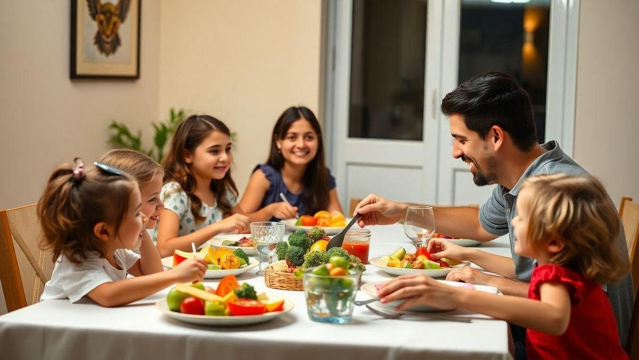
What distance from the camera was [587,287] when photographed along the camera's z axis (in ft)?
5.39

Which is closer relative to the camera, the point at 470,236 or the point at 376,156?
the point at 470,236

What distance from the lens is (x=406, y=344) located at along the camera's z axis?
1.44 metres

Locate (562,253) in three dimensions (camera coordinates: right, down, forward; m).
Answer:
(0.54, 0.16, 1.62)

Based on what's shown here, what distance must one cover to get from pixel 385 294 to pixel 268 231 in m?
0.62

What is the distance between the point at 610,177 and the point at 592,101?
1.60ft

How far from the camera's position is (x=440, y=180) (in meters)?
4.89

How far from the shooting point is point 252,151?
5.02 m

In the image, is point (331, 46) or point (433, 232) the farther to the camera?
point (331, 46)

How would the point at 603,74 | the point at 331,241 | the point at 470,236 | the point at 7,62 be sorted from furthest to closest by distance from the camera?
1. the point at 603,74
2. the point at 7,62
3. the point at 470,236
4. the point at 331,241

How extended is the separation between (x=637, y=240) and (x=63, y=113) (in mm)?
2932

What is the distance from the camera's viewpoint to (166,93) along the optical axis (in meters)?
5.09

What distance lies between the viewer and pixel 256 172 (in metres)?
3.75

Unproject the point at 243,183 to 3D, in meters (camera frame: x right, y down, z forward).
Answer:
(-0.52, 0.03, 5.06)

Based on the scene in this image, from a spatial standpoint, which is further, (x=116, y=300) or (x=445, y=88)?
(x=445, y=88)

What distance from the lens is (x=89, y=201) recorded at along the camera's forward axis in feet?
5.51

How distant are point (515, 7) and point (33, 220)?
3487mm

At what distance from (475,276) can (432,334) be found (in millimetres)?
553

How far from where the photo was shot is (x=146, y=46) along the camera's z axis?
4.87 metres

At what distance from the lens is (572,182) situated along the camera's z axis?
163cm

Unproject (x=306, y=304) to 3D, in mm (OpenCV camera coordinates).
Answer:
(-30, 283, 1672)

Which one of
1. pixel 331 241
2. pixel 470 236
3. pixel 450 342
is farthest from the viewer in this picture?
pixel 470 236

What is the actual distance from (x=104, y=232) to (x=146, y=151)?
318cm
